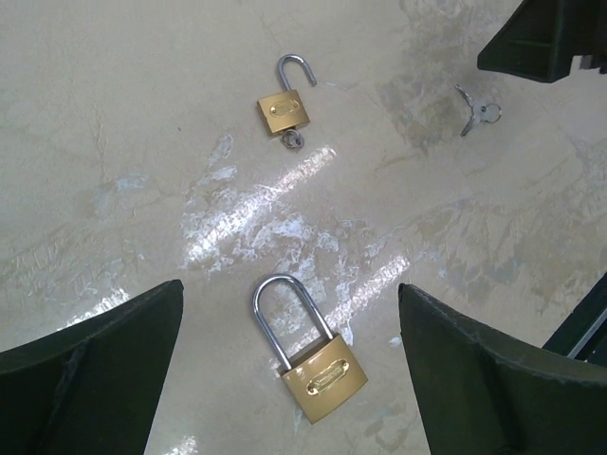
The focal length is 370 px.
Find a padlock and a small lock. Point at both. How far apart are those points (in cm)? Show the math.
Padlock: at (327, 374), depth: about 28.6 cm
Small lock: at (283, 109), depth: about 31.0 cm
Offset in the image plane: about 21.7 cm
Depth offset = 31.0 - 28.6 = 2.4 cm
Straight-line distance = sqrt(offset in the image plane^2 + depth offset^2) = sqrt(21.7^2 + 2.4^2) = 21.8 cm
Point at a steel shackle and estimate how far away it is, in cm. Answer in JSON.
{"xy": [296, 284], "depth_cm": 30.0}
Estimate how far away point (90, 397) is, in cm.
8.4
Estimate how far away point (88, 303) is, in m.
0.27
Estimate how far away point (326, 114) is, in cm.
33.2
